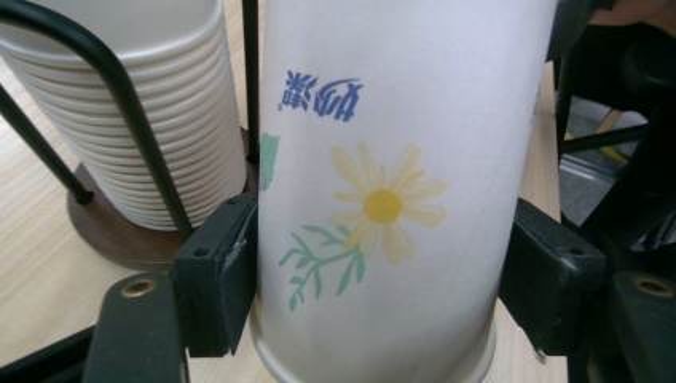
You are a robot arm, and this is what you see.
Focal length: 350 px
1. Distance from camera to the point at x=579, y=184 minus distance to the point at x=496, y=230: what is it, in millimeters? Reply in plain English.
The depth of the point at x=579, y=184 exceeds that of the point at x=496, y=230 by 1131 mm.
2. Quick sanity check: the flowered paper cup located at x=383, y=198 more than 100 mm out from the camera? True or false?
False
3. Guess how far the point at x=106, y=142 is from the lens. In millimeters, please. Reply in plain English.
The point at x=106, y=142 is at a depth of 125 mm.
4. quick q: the point at x=80, y=169 under 100 mm from the cam? True or false?
False
